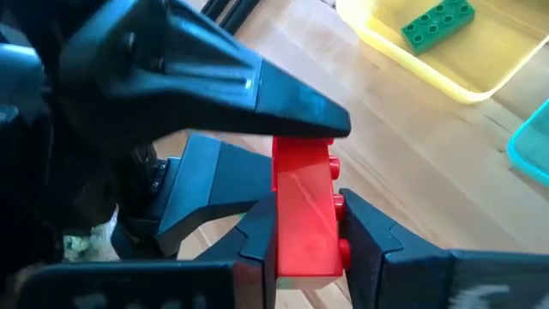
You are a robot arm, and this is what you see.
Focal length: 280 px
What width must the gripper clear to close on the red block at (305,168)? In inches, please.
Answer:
approximately 0.8 in
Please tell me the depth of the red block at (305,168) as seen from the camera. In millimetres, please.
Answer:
approximately 97 mm
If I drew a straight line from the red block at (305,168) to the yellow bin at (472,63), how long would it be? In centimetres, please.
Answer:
approximately 29.9 cm
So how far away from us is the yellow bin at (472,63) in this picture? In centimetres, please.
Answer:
approximately 29.6 cm
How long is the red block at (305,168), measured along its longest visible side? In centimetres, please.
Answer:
approximately 5.0 cm
